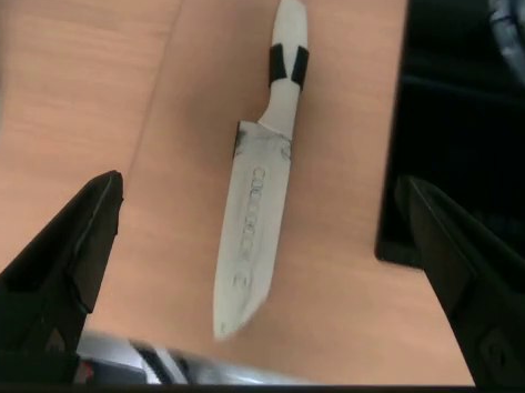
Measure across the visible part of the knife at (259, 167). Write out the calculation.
Actual span ≈ 4.4 cm
Edges: (233, 163), (289, 172)
Span in the image = √((289 − 233)² + (172 − 163)²) = 57 px
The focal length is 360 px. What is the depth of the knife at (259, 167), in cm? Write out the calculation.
Depth = focal length × actual span / span in the image = 360 × 4.4 / 57 = 27.8 cm
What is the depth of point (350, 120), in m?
0.30
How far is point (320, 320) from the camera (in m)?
0.27
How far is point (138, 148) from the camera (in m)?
0.29
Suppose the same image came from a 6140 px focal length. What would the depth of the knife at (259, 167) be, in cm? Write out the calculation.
Depth = focal length × actual span / span in the image = 6140 × 4.4 / 57 = 474.0 cm
